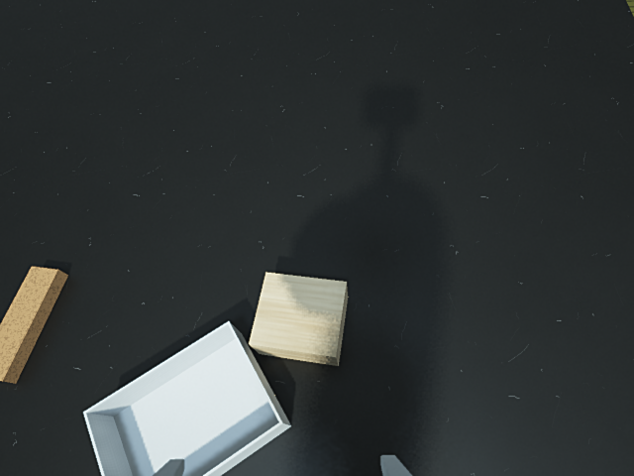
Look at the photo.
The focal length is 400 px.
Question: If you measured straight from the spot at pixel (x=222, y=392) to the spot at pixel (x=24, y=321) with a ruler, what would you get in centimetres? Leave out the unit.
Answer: 18.2

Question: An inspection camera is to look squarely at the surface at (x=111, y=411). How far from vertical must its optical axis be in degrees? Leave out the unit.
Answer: 89

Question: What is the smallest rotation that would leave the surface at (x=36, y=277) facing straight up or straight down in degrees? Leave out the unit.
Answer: 0

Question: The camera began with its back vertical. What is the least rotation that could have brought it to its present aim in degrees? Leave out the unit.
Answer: 61

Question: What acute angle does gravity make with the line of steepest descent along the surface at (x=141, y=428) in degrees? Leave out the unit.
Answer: 90

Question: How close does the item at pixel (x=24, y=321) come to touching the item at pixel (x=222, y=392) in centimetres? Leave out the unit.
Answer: 9.2

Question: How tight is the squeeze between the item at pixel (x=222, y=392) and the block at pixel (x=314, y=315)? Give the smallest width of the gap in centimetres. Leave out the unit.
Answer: 0.5

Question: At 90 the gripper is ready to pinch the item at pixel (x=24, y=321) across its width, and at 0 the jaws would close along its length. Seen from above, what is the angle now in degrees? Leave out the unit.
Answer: 80

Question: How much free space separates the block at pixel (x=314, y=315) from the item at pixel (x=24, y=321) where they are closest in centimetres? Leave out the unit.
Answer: 19.5

